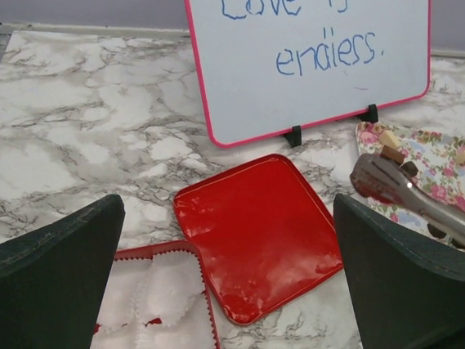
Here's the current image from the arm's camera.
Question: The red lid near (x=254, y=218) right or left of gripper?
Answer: right

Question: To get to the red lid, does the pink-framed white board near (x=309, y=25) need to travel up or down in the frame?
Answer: down

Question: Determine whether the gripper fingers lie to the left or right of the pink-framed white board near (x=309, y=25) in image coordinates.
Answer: left

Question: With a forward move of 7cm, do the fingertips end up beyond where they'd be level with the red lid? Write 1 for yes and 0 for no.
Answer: 0

